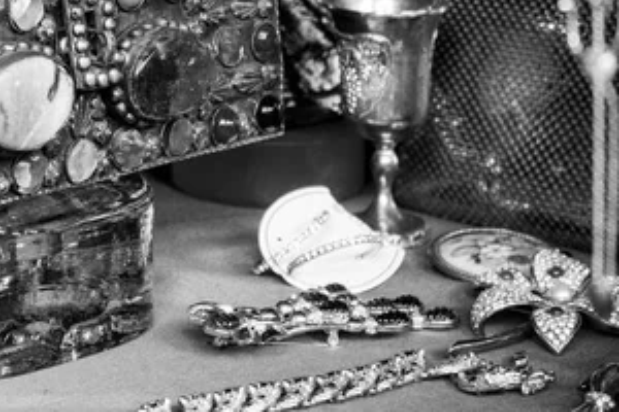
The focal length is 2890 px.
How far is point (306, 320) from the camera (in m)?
1.15
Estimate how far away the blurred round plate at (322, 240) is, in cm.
121.1
